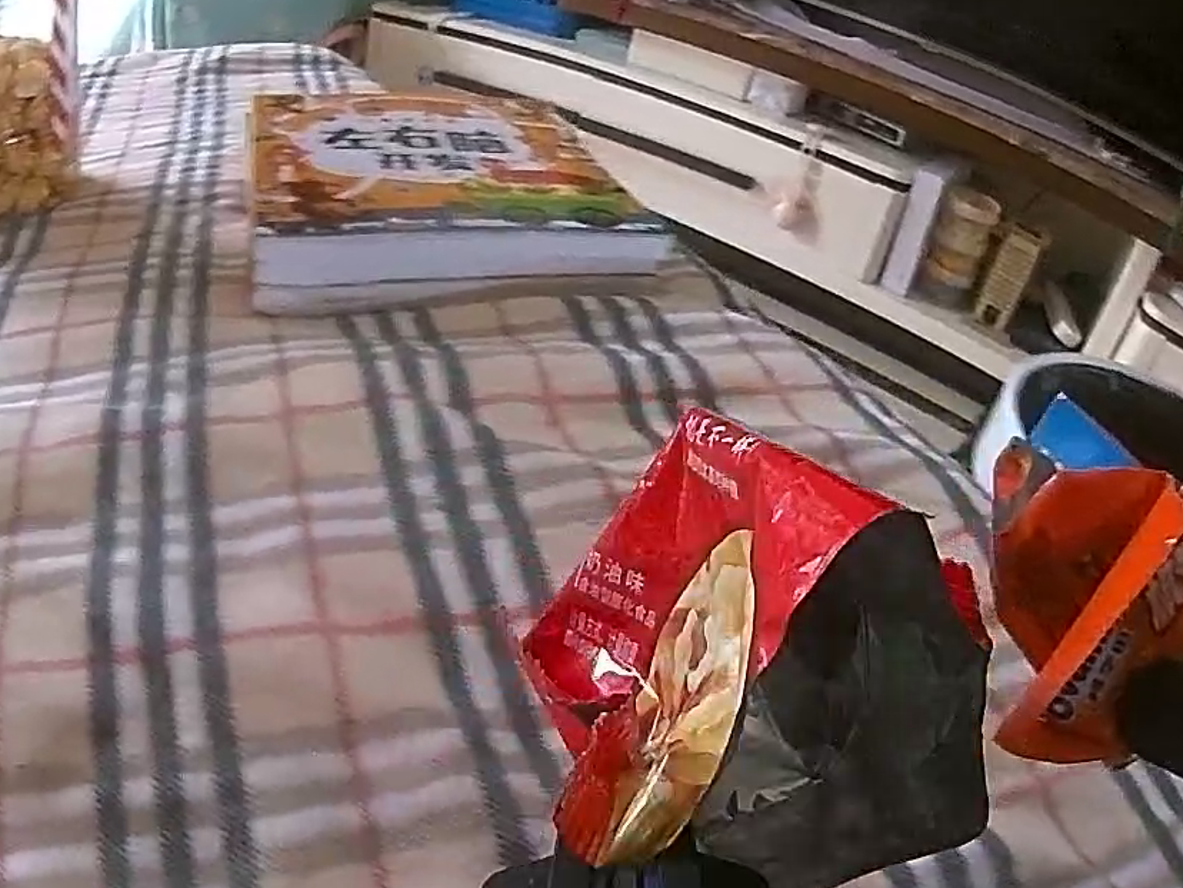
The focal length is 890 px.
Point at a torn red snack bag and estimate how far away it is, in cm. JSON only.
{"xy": [762, 665], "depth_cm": 9.0}
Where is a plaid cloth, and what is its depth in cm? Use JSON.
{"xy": [15, 665], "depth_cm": 16.2}
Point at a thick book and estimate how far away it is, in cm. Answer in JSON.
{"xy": [365, 188], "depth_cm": 30.8}
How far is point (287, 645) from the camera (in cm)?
18.3
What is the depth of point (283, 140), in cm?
32.8
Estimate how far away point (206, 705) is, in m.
0.169
